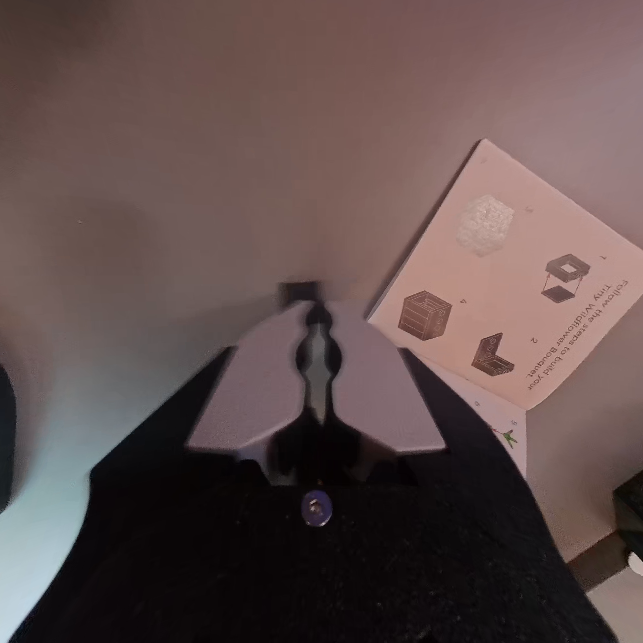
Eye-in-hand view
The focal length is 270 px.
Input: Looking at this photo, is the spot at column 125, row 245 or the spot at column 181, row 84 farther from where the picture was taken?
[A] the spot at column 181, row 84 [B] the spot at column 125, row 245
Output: [B] the spot at column 125, row 245
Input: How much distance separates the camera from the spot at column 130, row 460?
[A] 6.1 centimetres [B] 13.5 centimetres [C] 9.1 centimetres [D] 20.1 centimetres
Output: [A] 6.1 centimetres
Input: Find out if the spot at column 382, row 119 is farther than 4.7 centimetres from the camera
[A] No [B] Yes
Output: [B] Yes
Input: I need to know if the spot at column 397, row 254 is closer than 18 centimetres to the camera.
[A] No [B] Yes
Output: [B] Yes
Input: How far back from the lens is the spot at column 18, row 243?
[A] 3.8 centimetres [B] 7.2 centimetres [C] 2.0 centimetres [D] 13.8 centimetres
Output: [D] 13.8 centimetres
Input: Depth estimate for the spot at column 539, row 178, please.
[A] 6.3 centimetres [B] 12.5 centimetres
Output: [B] 12.5 centimetres
